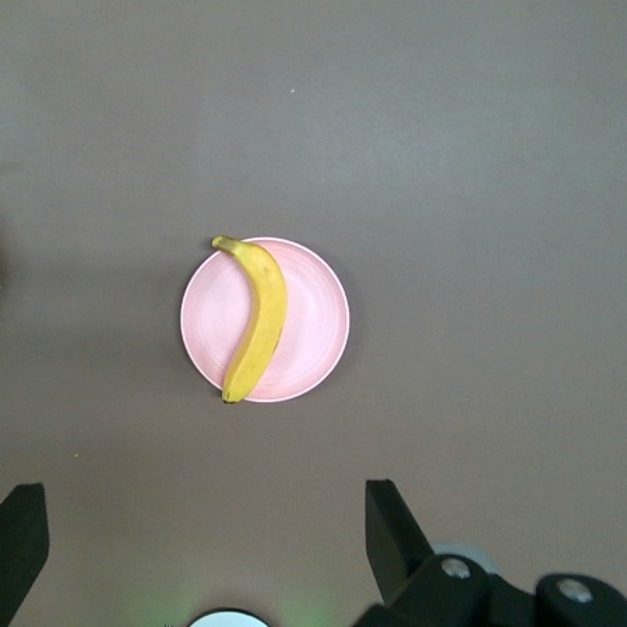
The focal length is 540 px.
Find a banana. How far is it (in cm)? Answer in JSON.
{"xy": [261, 270], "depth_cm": 60.9}
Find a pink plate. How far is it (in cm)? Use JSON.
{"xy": [215, 309], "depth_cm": 64.4}
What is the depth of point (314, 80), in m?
0.601
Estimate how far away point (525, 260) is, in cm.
61.6
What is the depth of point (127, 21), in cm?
60.5
